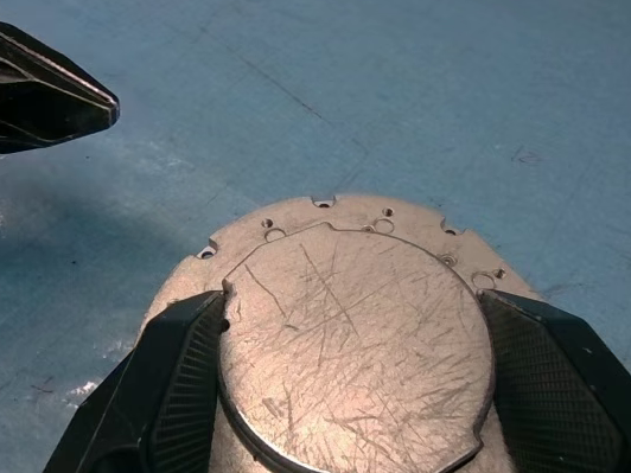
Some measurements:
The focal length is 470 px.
The distance from the camera to the blue table at (421, 75) is twenty-two centimetres.
Depth-wise, of the surface at (154, 458) and the motor housing at (350, 360), the nearer is the surface at (154, 458).
Between the surface at (235, 18) and the surface at (383, 333), the one lying at greater depth is the surface at (235, 18).
The front-to-back separation from the surface at (287, 151) back to the surface at (461, 74) is four centimetres.
The surface at (185, 205) has a depth from the camera of seventeen centimetres.
The real-world distance between the blue table at (421, 75) and the motor housing at (350, 360) is approximately seventeen centimetres.
